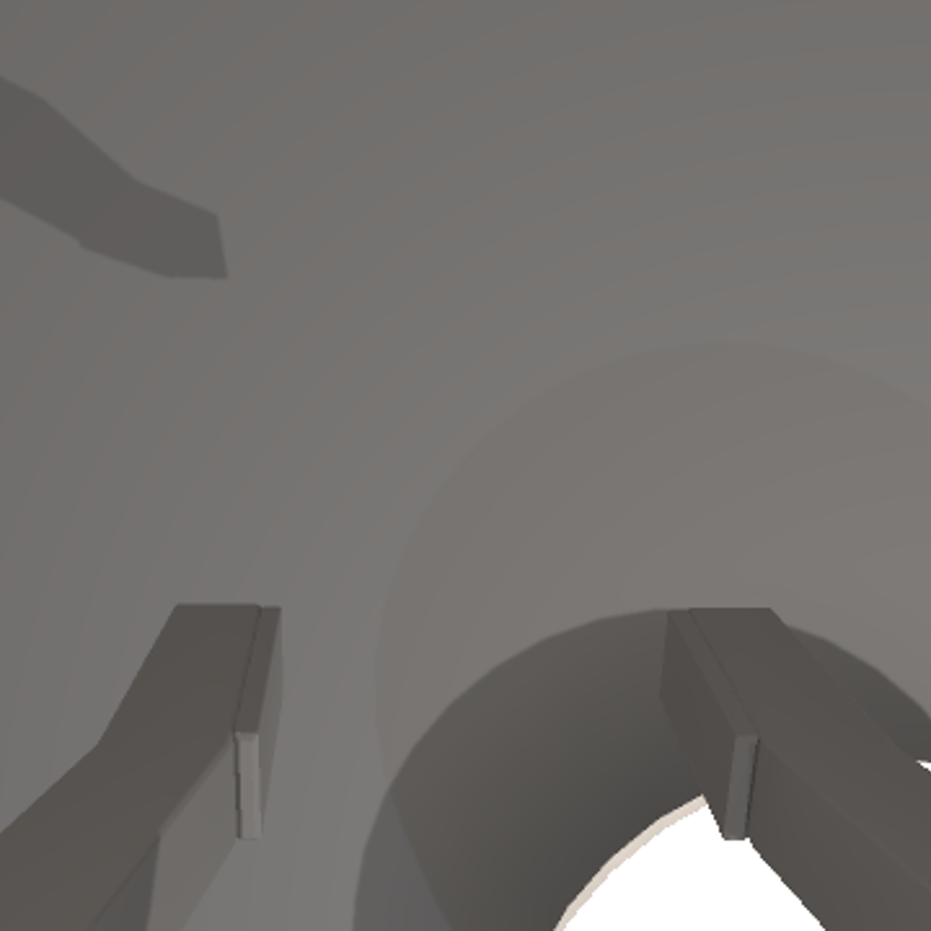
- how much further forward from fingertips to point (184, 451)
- about 11.0 centimeters
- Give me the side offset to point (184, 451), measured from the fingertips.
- left 4.8 centimeters
